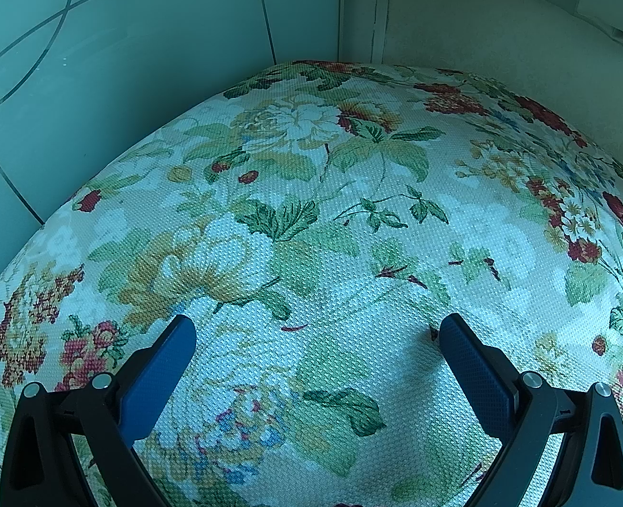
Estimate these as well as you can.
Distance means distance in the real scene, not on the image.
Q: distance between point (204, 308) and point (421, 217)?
Somewhere around 0.122 m.
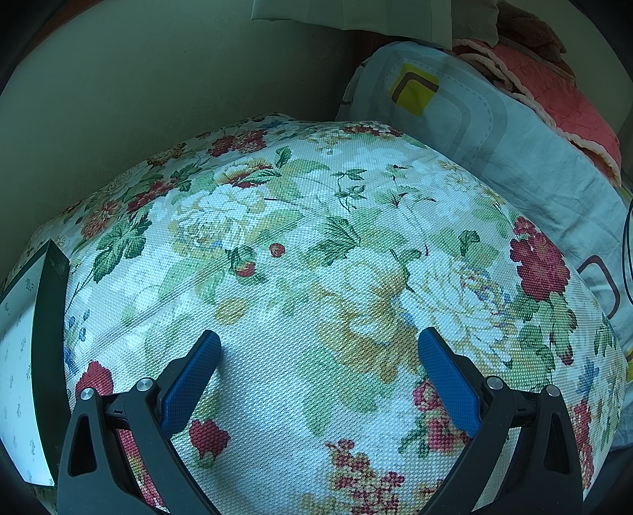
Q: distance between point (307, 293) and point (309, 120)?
Somewhere around 0.487 m.
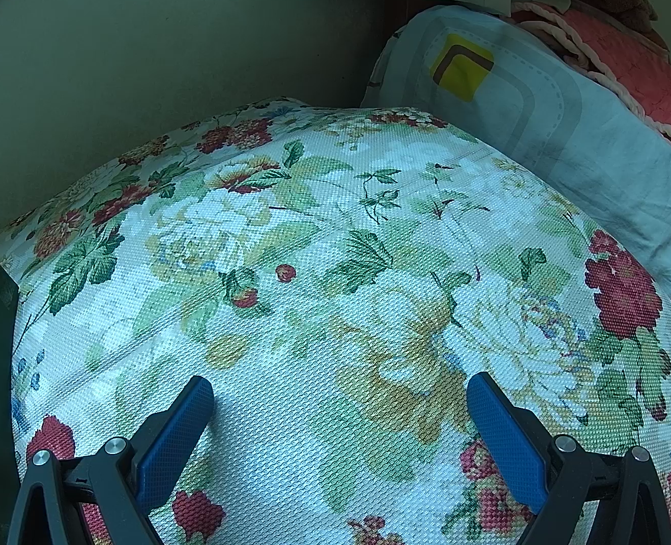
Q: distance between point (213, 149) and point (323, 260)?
Somewhere around 0.205 m.
